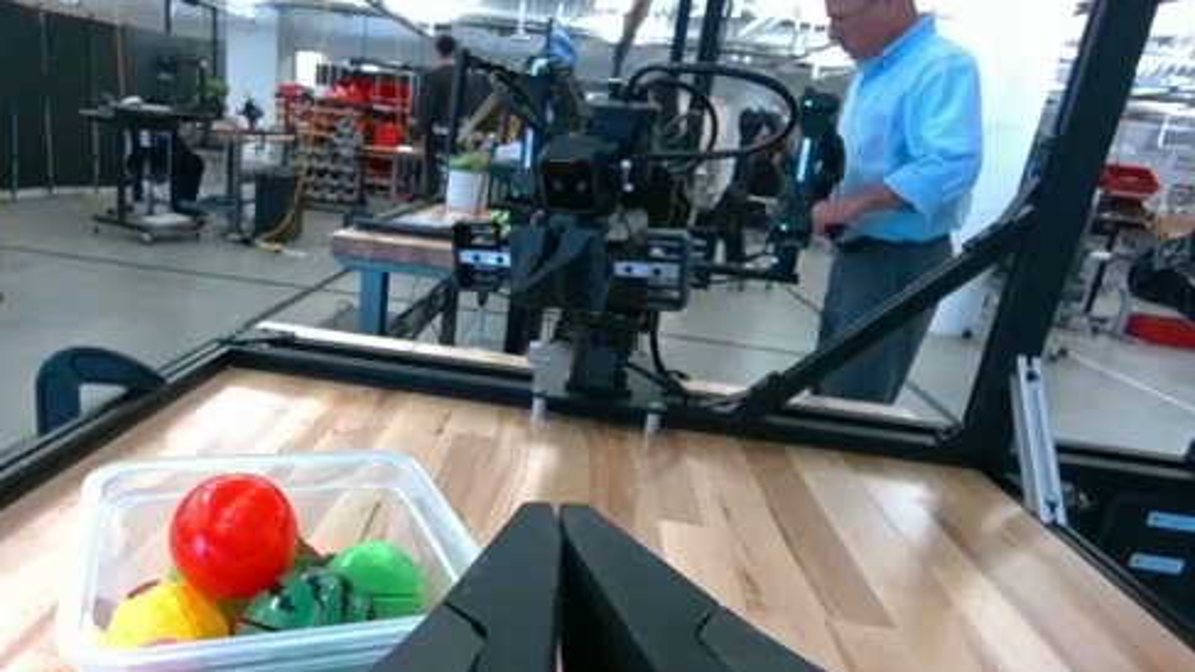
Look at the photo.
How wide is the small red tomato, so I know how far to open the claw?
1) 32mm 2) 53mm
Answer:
2)
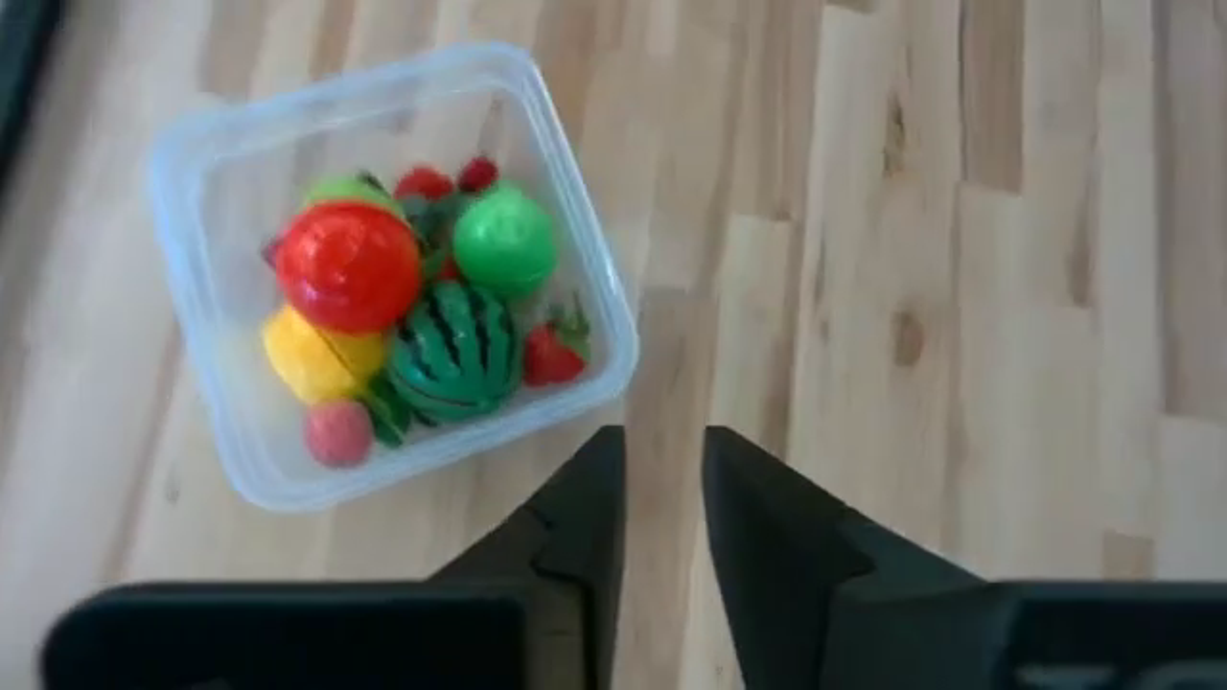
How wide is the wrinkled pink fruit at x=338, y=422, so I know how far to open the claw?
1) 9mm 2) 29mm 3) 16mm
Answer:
2)
